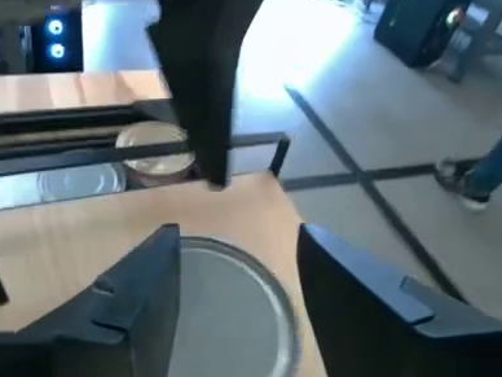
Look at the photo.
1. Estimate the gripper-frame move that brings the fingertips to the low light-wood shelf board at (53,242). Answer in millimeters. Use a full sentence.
The TCP reaches the low light-wood shelf board at (53,242) after a tool-frame translation of 96 mm to the left, 59 mm down and 108 mm forward.
